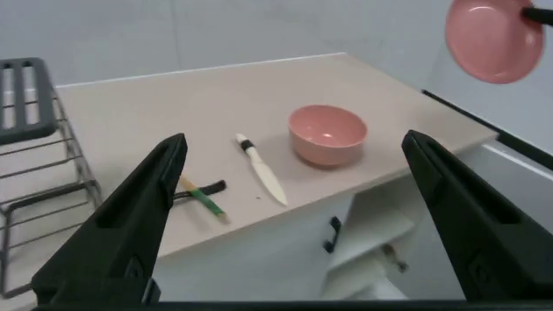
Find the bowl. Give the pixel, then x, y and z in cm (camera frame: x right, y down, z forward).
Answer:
[327, 134], at (10.5, -4.2, 59.1)

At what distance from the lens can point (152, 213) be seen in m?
0.092

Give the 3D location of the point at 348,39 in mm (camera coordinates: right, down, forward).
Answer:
(267, -432, 1072)

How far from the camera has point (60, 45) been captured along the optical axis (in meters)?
0.671

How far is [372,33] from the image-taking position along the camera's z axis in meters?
1.111

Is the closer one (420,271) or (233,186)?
(233,186)

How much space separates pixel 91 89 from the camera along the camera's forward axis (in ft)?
2.362

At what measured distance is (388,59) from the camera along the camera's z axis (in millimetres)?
1246

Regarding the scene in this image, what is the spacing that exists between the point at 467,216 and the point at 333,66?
37.83 inches

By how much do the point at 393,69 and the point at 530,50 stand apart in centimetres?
86.2

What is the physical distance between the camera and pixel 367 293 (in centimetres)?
112.4

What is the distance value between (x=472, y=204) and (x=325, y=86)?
0.789 m

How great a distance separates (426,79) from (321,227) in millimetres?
1236

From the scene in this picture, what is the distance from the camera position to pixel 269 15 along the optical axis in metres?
0.867

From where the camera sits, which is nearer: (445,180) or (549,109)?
(445,180)

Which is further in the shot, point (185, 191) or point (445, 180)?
point (185, 191)

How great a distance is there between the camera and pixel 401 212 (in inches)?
37.01

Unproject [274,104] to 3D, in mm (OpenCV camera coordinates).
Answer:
(-6, -127, 720)
